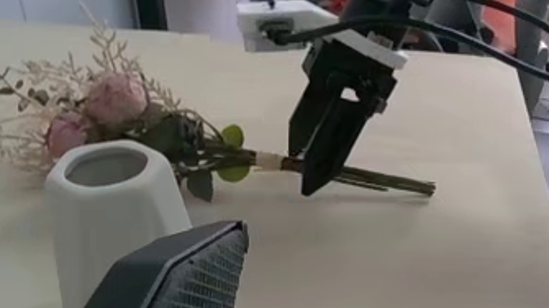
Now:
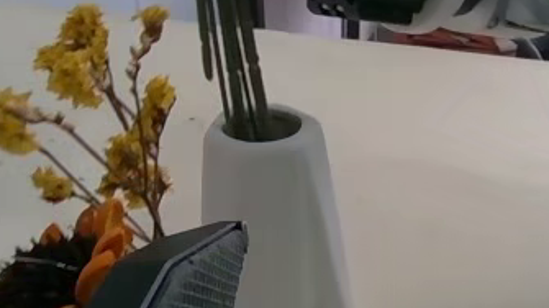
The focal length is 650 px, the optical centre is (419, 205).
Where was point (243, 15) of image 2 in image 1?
moved
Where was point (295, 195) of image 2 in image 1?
[143, 233]
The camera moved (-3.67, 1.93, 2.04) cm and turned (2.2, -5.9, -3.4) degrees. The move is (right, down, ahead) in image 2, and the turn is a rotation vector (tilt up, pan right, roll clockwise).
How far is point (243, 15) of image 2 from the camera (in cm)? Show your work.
Match in image 1: it moved, so can't triangulate
Estimated depth ≈ 22.3 cm
